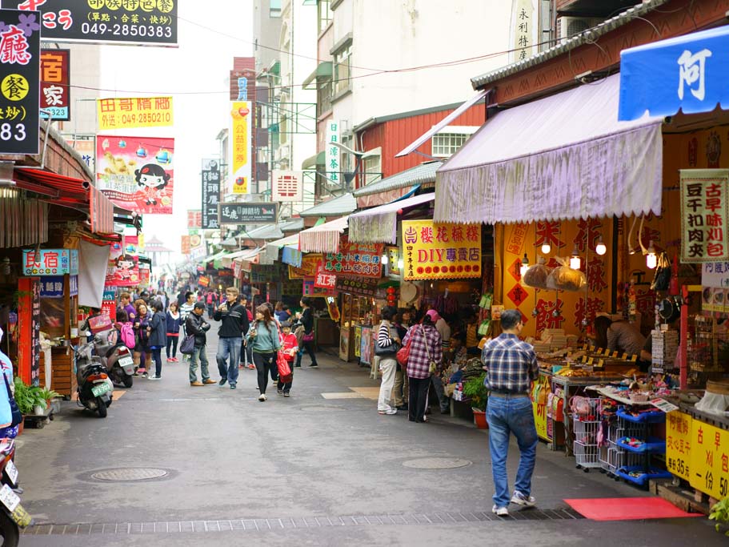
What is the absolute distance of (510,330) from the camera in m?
9.26

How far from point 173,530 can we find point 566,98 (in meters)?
7.59

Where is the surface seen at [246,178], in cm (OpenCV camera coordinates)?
(-633, -512, 5045)

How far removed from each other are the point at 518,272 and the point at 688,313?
324cm

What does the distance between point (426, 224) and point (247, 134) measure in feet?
123

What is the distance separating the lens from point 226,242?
5492cm

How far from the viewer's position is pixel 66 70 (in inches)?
663

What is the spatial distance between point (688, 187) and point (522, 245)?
6819mm

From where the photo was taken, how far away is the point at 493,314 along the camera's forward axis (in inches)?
608

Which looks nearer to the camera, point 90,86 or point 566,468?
point 566,468

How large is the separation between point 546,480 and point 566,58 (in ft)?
19.3

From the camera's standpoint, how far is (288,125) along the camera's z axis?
51.0 meters

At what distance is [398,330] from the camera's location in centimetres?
1703

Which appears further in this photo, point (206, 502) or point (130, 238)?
point (130, 238)

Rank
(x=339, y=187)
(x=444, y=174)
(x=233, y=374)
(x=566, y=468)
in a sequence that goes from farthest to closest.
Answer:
1. (x=339, y=187)
2. (x=233, y=374)
3. (x=444, y=174)
4. (x=566, y=468)

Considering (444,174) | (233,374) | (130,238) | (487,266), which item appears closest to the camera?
(444,174)

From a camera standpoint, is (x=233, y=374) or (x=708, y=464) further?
(x=233, y=374)

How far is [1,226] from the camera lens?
11.1 metres

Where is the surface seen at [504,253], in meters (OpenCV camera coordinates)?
(2.30, -0.33, 15.44)

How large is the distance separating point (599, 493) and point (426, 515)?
6.90 ft

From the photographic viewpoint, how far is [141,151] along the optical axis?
2504cm

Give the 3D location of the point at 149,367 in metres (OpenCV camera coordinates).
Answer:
(-5.78, 2.52, 25.16)

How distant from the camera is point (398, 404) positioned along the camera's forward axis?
16.8m
